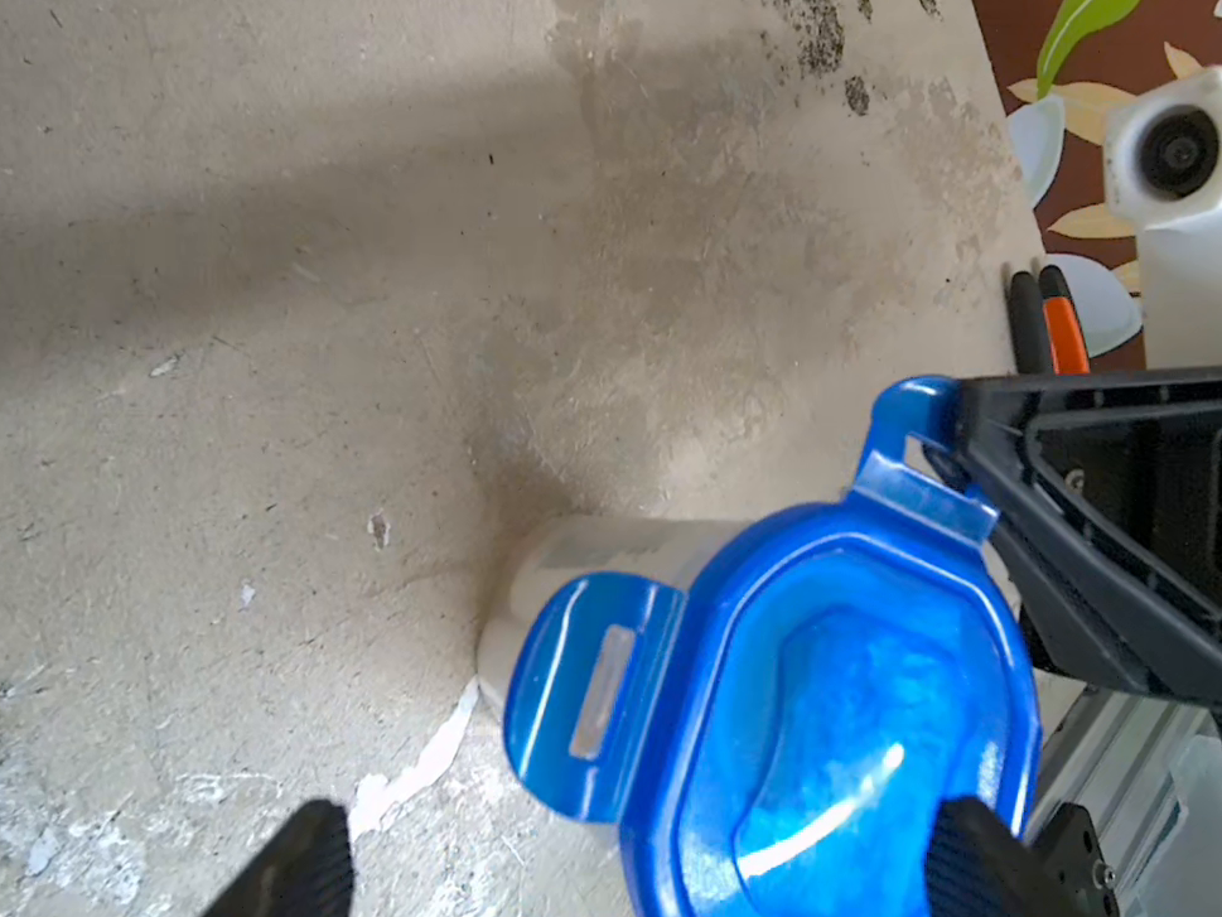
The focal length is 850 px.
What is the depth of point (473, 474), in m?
0.271
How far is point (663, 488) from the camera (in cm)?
31.6
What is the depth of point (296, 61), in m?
0.253
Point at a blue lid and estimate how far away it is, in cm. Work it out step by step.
Location: (824, 690)
Opposite edges: (628, 879), (1021, 639)
Span in pixels = √((1021 − 628)² + (879 − 639)²) = 460 px
Physical span ≈ 8.6 cm
Distance = focal length × physical span / span in pixels = 850 × 8.6 / 460 = 15.9 cm
